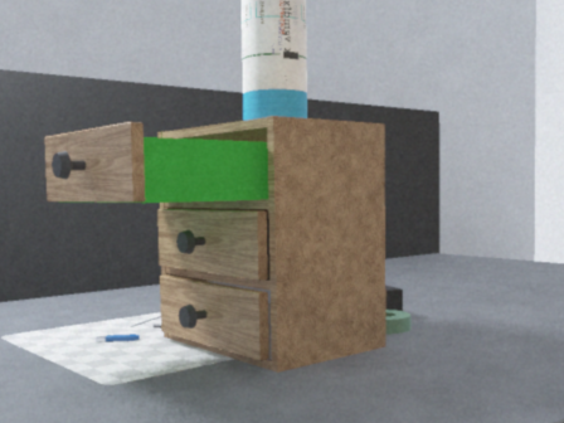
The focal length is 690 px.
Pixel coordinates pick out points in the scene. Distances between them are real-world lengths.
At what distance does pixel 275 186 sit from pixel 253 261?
8.1 cm

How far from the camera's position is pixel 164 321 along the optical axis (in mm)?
869

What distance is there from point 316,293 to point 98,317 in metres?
0.442

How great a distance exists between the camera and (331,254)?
75.6 cm

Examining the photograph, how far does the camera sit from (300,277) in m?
0.728

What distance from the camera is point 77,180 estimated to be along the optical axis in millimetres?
716

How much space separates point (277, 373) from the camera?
709 millimetres

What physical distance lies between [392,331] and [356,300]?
0.132 m

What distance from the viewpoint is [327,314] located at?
75.4 cm

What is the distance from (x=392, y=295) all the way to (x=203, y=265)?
316mm

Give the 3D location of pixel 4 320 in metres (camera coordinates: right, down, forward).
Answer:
(-0.415, 0.163, 1.042)

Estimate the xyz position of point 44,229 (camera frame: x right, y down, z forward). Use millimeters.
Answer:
(-428, 33, 1258)

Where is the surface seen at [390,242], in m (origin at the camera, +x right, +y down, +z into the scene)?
(0.291, 0.082, 1.827)

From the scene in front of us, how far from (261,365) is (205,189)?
203mm

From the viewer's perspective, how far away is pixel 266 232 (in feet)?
2.353

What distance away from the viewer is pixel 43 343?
877mm

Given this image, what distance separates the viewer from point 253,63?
795 millimetres
